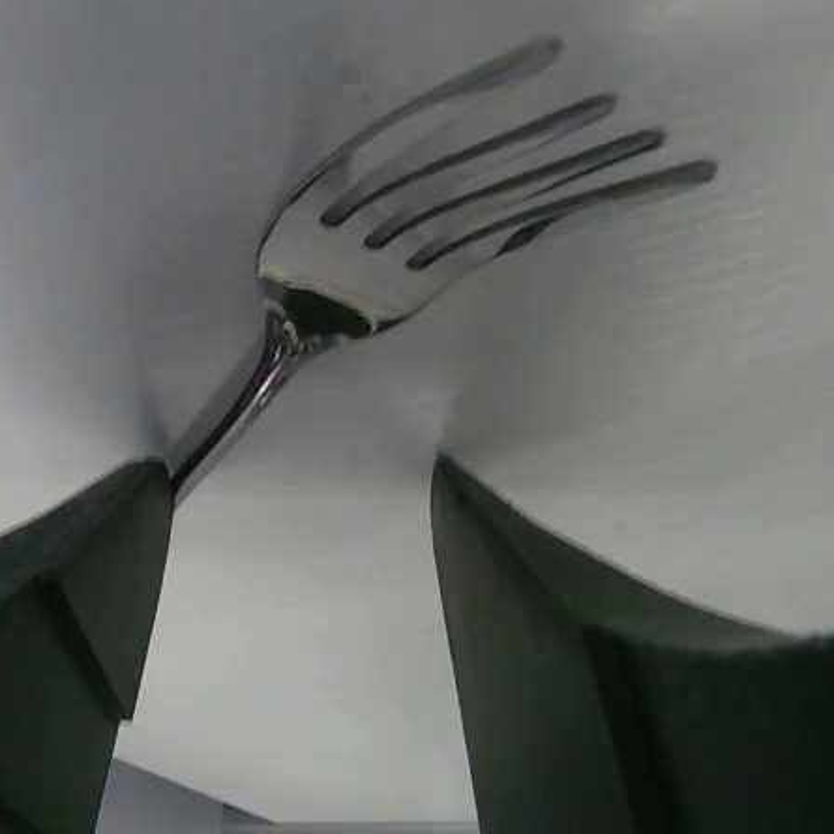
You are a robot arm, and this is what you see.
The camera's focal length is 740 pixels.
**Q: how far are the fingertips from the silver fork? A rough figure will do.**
approximately 0.07 m

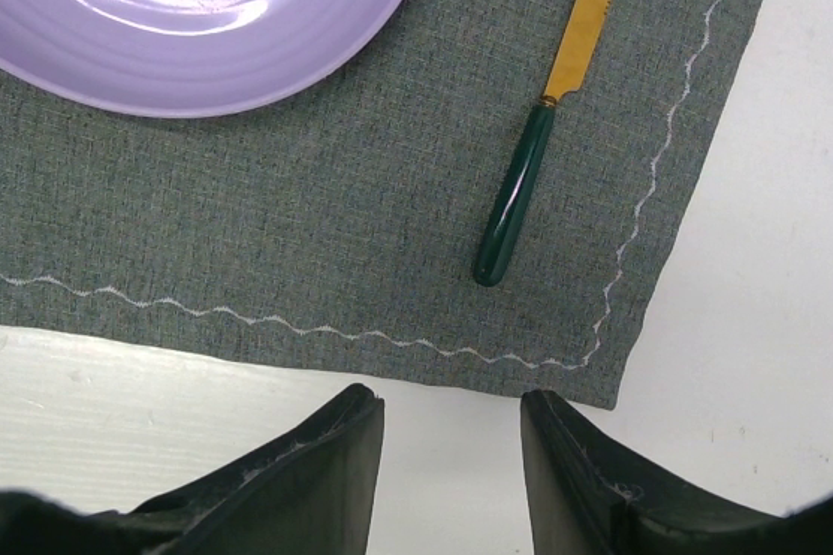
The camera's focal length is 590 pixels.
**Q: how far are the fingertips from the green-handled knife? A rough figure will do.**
approximately 0.13 m

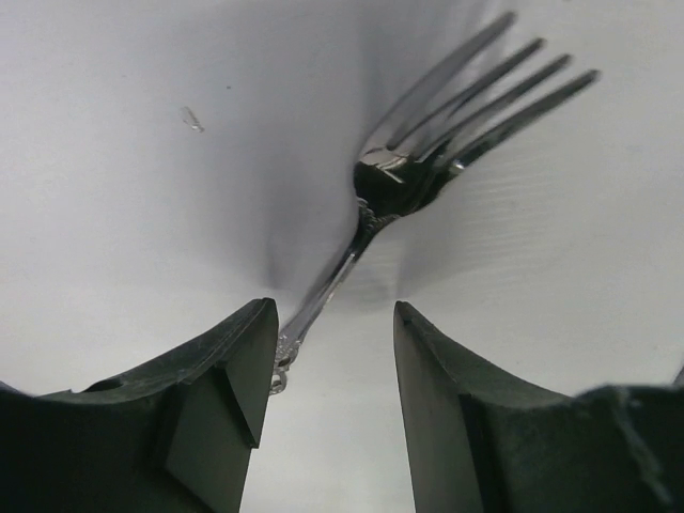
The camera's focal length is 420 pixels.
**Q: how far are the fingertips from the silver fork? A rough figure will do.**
approximately 0.06 m

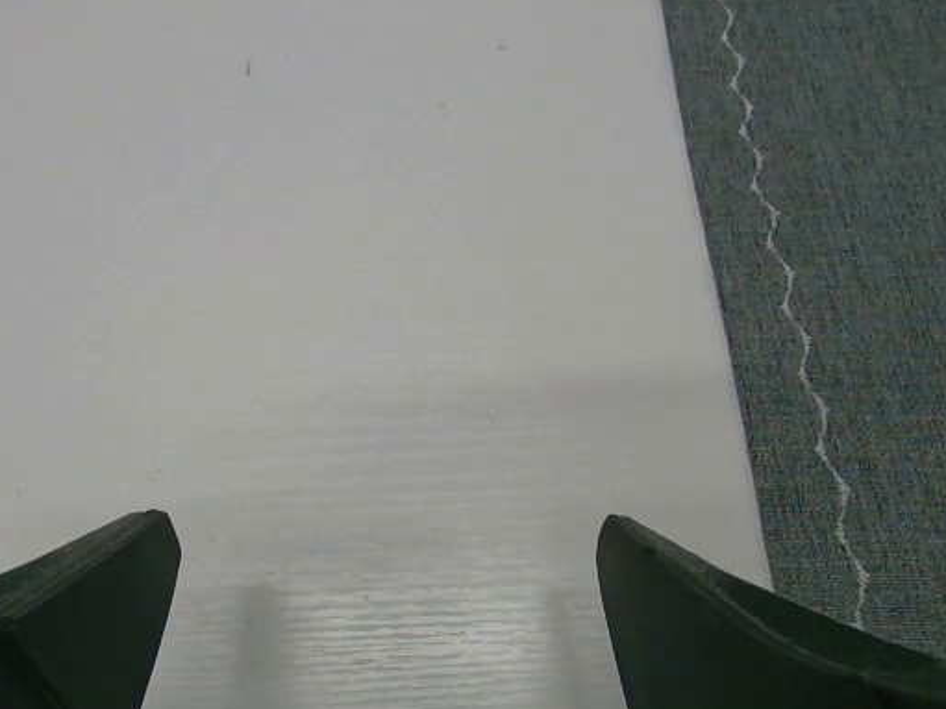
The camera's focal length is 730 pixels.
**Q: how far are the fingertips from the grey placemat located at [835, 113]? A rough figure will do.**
approximately 0.22 m

